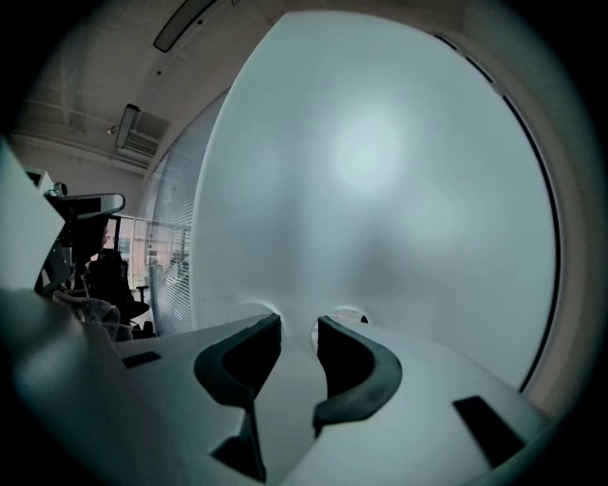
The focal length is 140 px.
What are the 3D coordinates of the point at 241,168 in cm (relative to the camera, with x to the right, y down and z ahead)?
(-23.7, -28.7, 49.6)

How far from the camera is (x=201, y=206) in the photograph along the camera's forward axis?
59.2 cm

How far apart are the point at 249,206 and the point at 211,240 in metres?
0.248

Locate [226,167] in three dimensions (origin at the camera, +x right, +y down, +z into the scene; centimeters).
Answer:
(-33.4, -32.8, 54.3)

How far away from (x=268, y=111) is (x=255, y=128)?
3.78 inches

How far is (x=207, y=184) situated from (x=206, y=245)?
11.69 inches

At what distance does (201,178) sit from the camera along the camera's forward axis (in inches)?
24.63

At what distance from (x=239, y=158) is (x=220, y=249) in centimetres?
37.6

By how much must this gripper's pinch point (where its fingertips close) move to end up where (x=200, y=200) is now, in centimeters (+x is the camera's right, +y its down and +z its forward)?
(-49.0, -25.7, 49.4)

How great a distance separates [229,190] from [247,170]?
0.366ft

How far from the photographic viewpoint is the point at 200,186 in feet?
2.031

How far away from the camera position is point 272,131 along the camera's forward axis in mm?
450

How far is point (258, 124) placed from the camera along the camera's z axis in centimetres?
48.6

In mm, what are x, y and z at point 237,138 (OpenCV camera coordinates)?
(-296, -476, 537)

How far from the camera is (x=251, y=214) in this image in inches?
17.88

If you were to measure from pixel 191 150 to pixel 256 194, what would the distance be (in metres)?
0.899

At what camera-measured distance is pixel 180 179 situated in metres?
0.801

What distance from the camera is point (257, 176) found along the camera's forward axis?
1.491 ft

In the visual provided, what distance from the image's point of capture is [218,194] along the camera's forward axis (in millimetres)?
546
